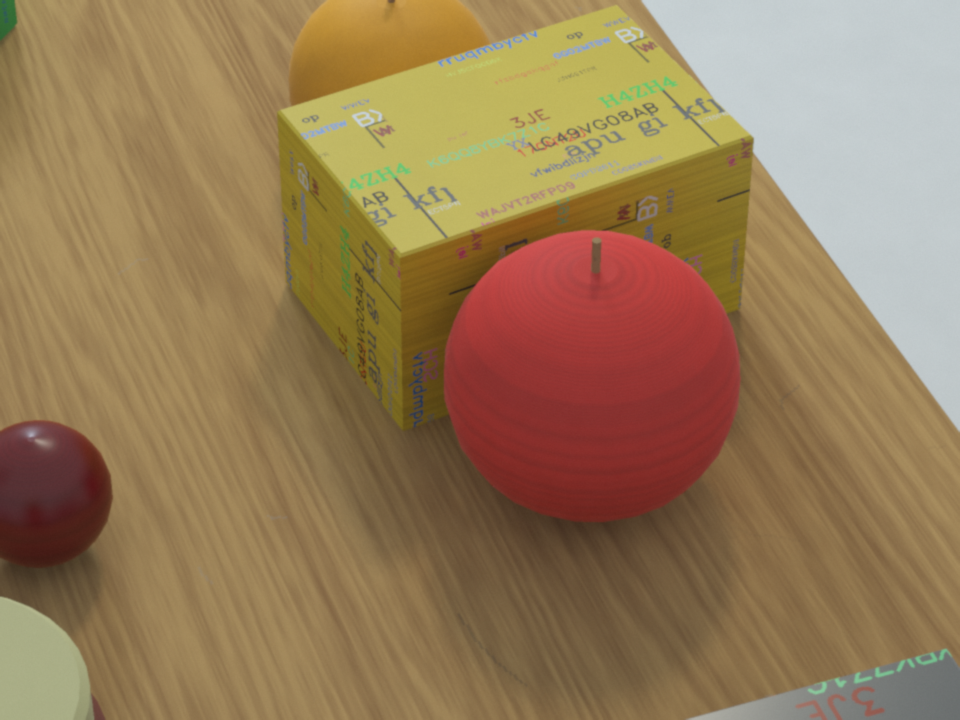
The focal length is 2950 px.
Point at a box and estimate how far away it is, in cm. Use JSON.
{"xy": [498, 185], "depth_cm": 82.5}
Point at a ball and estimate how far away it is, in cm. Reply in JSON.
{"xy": [50, 493], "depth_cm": 77.6}
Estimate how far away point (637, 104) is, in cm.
85.4
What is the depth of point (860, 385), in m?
0.86
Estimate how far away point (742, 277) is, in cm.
87.7
